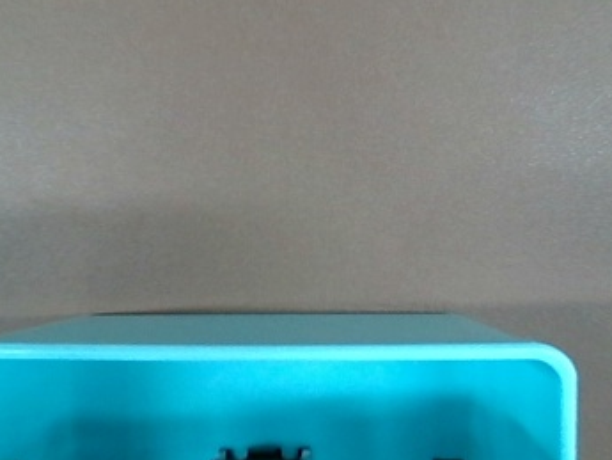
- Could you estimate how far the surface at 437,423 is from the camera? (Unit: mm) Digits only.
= 213
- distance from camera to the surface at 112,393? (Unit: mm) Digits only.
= 217
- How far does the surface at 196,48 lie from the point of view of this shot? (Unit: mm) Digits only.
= 209
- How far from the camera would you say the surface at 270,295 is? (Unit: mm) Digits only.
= 213
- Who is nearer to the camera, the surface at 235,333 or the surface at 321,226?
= surface at 235,333
